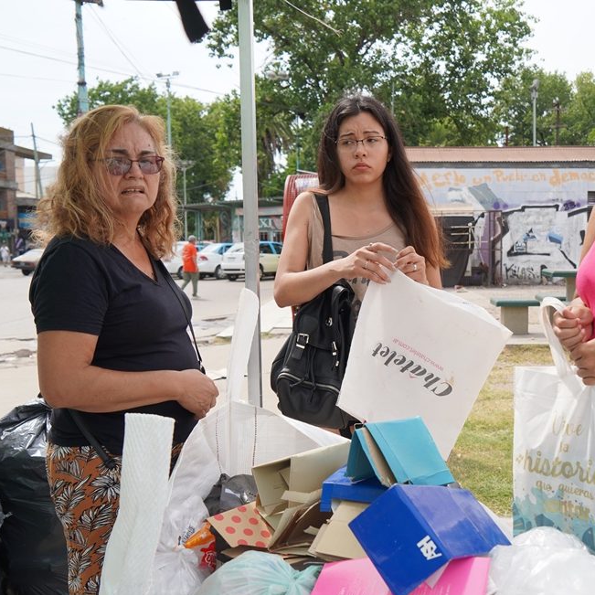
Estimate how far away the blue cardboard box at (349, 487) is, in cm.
135.1
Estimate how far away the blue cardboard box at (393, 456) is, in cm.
134.2
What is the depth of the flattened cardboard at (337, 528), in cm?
126.7
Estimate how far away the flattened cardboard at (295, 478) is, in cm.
155.3
